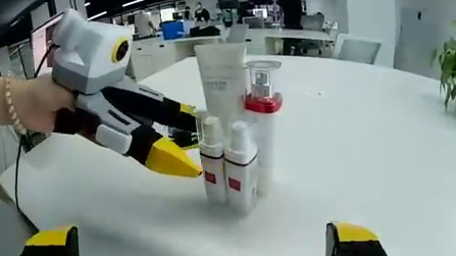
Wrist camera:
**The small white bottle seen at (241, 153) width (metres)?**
0.033m

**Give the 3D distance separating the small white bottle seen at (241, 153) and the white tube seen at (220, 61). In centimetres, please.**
10.4cm

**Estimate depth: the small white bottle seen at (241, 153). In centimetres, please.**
20.5cm

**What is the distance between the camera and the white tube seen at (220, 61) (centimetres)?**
23.1cm

